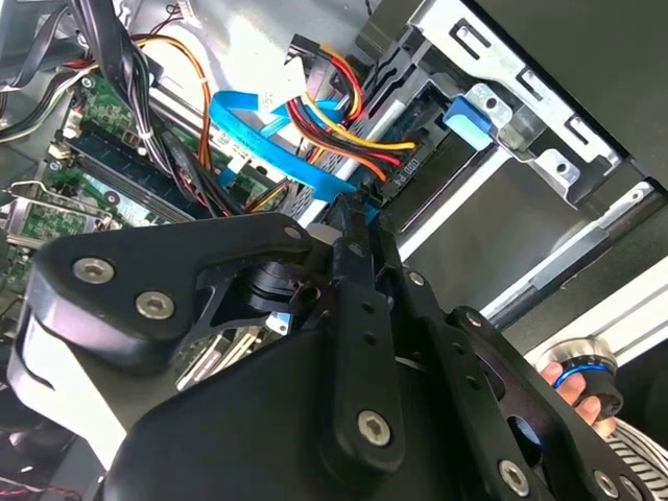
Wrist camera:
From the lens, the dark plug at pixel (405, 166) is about 0.15 m away.
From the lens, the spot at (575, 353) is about 0.39 m away.
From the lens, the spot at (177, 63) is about 0.27 m away.
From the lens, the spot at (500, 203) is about 0.23 m away.
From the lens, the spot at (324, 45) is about 0.27 m away.
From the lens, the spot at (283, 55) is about 0.27 m away.
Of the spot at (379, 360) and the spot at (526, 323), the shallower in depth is the spot at (379, 360).
